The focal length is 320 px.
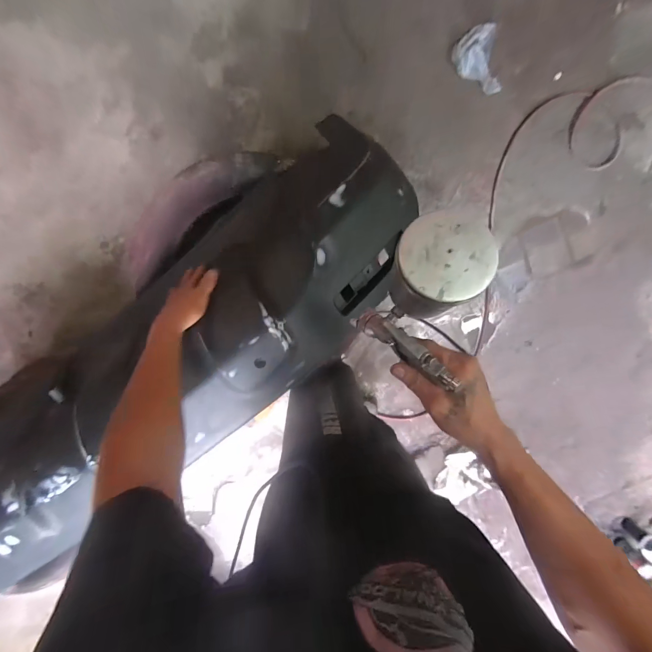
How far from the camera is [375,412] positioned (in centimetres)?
132.0

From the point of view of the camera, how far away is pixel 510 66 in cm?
108.4

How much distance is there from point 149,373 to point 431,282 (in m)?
0.36

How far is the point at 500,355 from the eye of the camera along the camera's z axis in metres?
1.31

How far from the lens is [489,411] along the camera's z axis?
0.34 meters

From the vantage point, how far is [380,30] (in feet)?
3.47

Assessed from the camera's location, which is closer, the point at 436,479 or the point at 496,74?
the point at 496,74

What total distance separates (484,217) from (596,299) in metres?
0.55

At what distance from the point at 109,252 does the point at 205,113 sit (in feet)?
2.03

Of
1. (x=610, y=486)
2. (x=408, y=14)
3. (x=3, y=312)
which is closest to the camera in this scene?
(x=408, y=14)

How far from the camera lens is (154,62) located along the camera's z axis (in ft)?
3.59

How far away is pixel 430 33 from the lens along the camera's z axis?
1071 mm

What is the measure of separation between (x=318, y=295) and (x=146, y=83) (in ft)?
3.78

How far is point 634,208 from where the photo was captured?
4.029ft

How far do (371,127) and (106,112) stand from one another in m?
0.94

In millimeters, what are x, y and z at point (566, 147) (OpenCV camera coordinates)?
(898, -668, 1197)

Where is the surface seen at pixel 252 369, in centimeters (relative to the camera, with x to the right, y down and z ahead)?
(-12.3, 7.2, 53.5)

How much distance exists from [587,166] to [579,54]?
1.182ft

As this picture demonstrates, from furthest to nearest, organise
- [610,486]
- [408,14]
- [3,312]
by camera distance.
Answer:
[610,486]
[3,312]
[408,14]

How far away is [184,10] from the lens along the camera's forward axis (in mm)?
1050

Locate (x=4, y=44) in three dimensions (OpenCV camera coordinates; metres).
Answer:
(-1.103, -0.965, 1.097)

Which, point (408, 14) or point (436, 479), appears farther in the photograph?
point (436, 479)
